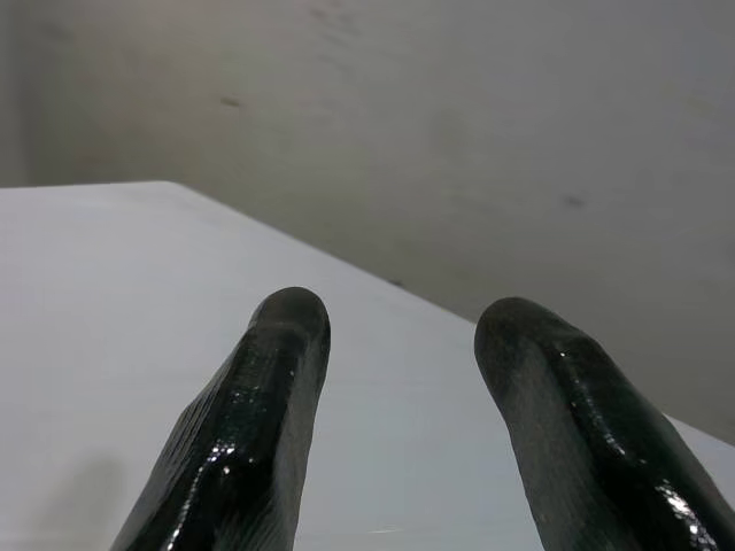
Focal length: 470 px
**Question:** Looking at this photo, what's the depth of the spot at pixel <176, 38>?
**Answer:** It's about 85 cm away.

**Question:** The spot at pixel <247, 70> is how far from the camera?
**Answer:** The spot at pixel <247, 70> sits about 78 cm away.

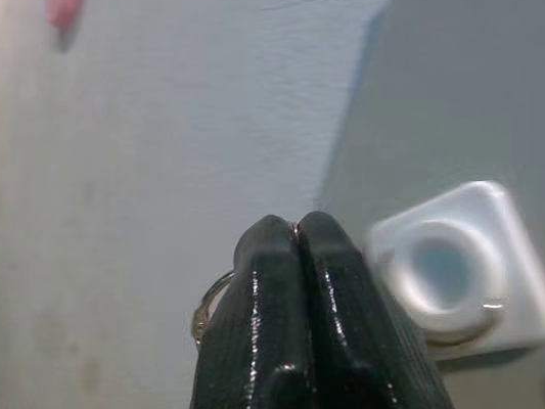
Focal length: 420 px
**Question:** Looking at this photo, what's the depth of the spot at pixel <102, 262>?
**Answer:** It's about 30 cm away.

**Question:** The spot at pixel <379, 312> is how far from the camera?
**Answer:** The spot at pixel <379, 312> sits about 6 cm away.

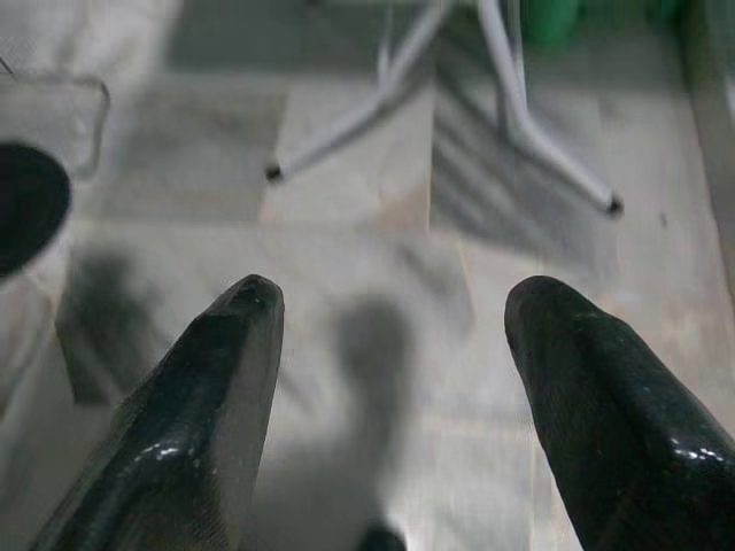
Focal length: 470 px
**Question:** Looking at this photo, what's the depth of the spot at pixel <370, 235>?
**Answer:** It's about 80 cm away.

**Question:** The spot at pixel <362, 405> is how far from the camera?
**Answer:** The spot at pixel <362, 405> sits about 69 cm away.

